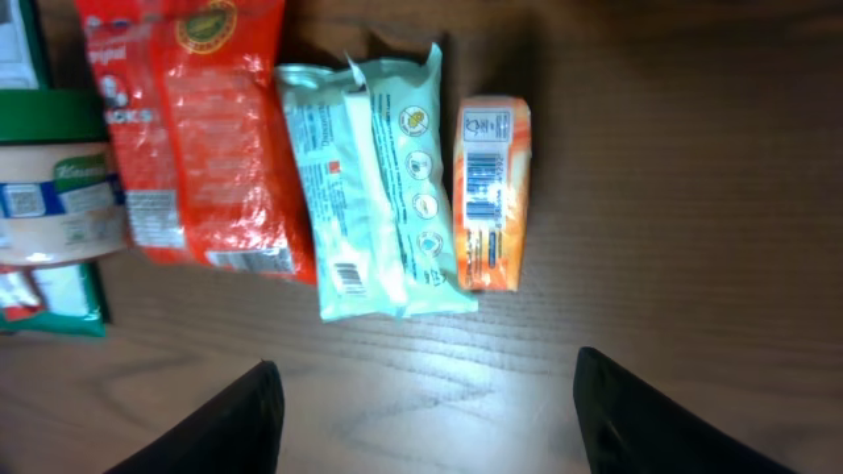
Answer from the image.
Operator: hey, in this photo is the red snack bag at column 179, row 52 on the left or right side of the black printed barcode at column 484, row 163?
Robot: Left
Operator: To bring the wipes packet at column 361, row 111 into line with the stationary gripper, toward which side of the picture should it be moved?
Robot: Right
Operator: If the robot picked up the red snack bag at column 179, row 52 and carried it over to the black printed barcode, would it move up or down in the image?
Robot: Down
